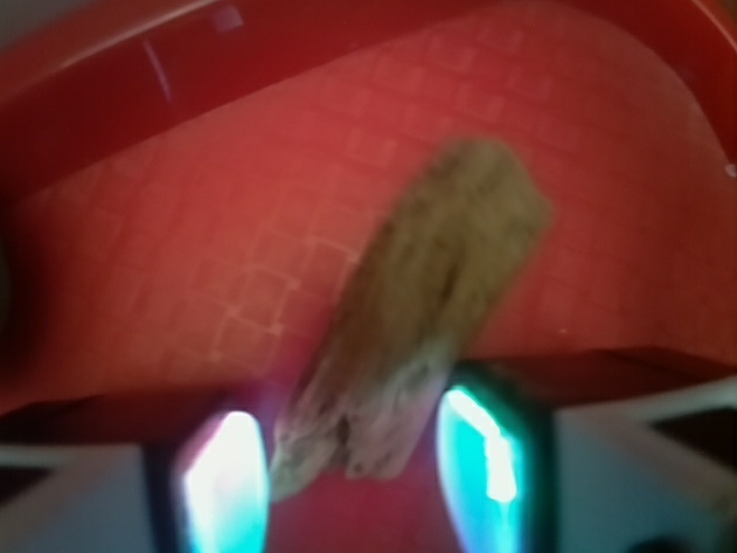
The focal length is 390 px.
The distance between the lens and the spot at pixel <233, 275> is 2.7 in.
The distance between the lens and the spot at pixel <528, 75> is 3.1 in.
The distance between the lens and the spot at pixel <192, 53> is 2.6 in.
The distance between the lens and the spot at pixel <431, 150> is 2.9 in.
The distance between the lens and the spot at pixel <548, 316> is 2.9 in.
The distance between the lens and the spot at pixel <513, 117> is 3.0 in.
